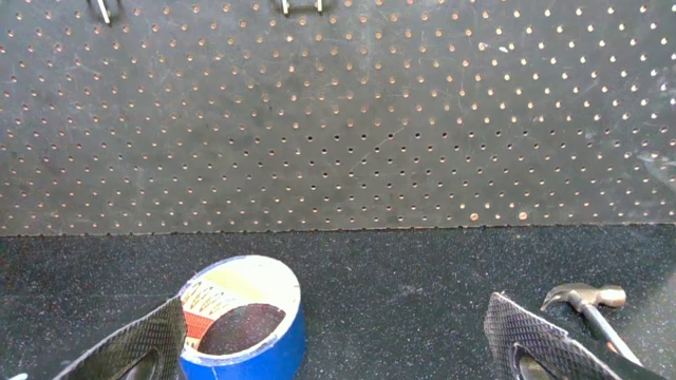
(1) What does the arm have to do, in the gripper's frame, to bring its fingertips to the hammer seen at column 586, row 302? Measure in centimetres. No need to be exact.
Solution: 19 centimeters right; 12 centimeters down; 12 centimeters forward
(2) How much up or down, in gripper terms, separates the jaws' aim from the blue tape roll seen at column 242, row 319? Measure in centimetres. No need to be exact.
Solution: 15 centimeters down
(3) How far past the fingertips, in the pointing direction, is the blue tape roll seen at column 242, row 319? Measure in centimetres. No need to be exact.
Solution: 12 centimeters
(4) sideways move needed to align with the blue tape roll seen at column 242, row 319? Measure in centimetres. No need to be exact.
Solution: 8 centimeters left
